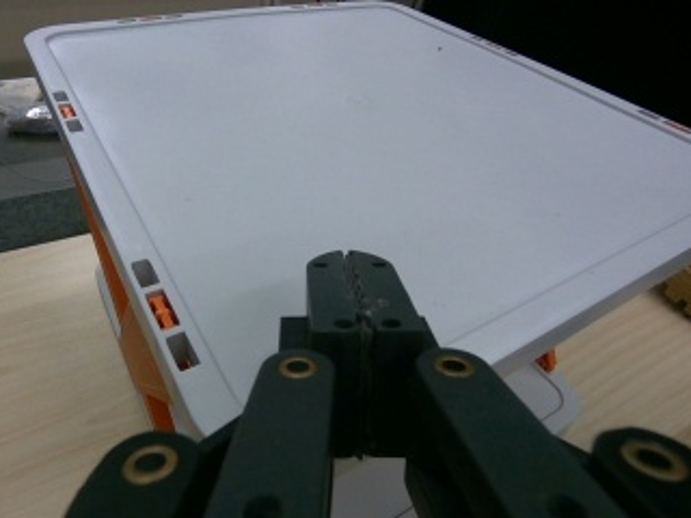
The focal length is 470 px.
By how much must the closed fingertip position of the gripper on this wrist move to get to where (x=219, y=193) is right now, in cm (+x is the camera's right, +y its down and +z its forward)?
(-3.9, -2.8, 2.5)

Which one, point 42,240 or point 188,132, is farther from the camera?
point 42,240

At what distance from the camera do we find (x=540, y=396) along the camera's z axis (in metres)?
0.303

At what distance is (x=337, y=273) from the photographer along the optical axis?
0.310ft

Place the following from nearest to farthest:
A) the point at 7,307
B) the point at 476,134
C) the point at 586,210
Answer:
the point at 586,210
the point at 476,134
the point at 7,307

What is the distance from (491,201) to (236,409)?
11.6cm

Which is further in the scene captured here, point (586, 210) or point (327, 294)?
point (586, 210)

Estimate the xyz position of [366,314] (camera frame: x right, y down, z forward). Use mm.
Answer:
(3, 10, 82)

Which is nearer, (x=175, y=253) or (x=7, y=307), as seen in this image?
(x=175, y=253)

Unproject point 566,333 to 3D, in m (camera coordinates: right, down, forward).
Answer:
(0.049, 0.017, 0.108)

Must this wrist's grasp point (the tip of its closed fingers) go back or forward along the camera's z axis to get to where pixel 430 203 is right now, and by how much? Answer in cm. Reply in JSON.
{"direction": "forward", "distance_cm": 4.0}

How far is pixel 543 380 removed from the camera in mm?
311

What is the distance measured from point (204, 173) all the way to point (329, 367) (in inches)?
3.95

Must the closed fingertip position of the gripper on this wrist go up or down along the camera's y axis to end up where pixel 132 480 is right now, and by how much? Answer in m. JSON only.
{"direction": "down", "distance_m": 0.018}

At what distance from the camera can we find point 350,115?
0.196 metres

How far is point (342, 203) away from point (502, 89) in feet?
0.444

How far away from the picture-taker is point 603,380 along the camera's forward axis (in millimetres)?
335

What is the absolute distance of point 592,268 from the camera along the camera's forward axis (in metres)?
0.134

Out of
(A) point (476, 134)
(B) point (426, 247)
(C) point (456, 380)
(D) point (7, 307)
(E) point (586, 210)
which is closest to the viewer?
(C) point (456, 380)

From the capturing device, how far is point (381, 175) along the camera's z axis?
0.166 m

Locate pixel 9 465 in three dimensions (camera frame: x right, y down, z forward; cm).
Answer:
(-17.4, 10.7, 22.8)

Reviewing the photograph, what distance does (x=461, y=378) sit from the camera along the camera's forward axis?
0.069 m

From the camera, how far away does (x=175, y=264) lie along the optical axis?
0.109 metres

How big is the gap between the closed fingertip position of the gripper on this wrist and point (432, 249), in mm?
28

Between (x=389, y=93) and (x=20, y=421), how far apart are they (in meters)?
0.262

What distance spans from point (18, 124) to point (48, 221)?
56.9 cm

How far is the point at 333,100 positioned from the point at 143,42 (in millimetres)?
107
